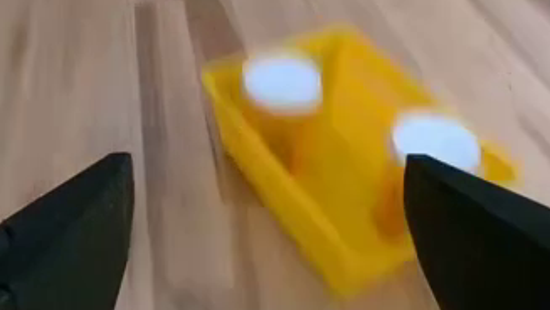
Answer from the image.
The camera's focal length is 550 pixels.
1. Swiping the white cap at column 429, row 135 away from the gripper: right or left, from the camera's view?
Right.
2. If I tell the robot to shift its gripper rightward in the camera frame, will that help it reach the white cap at column 429, row 135?
Yes.
